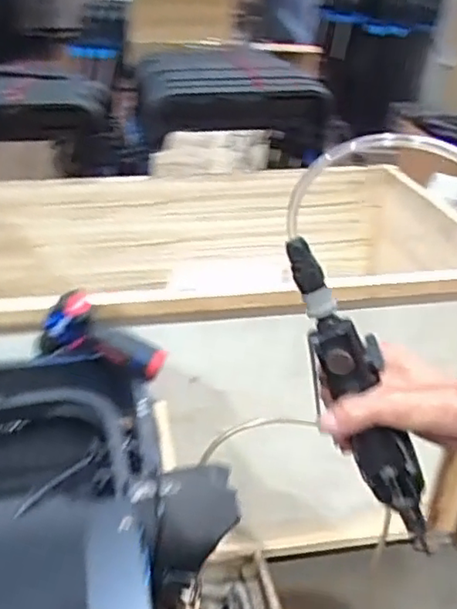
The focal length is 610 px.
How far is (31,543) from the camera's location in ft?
1.790

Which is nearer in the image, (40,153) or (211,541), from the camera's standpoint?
(211,541)

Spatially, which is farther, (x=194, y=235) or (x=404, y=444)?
(x=194, y=235)

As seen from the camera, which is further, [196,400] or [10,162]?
[10,162]

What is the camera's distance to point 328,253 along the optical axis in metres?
1.780

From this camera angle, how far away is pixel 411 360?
51.3 centimetres

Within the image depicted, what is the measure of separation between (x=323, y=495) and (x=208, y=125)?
0.949 meters

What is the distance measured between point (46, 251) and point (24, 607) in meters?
1.202

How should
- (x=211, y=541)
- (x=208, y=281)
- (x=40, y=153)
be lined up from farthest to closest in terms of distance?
(x=208, y=281)
(x=40, y=153)
(x=211, y=541)

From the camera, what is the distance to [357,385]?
0.502 metres

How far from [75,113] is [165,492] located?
103.1 cm

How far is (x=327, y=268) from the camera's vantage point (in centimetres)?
178.9

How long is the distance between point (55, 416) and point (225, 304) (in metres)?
0.421

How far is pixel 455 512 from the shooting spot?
5.084ft

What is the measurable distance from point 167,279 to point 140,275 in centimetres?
7.6

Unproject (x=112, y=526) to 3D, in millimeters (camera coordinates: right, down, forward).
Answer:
(-107, 202, 567)

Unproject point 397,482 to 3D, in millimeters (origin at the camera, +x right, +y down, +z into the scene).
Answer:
(139, 146, 518)

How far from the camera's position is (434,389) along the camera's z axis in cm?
48.4

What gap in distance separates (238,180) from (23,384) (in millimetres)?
826

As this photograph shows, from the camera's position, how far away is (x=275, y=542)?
1488 millimetres

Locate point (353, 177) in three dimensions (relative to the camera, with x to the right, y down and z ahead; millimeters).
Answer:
(342, -351, 1677)

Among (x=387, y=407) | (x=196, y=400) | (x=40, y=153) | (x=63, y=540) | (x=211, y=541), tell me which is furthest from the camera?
(x=40, y=153)

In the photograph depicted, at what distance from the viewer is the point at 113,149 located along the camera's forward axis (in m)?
1.557
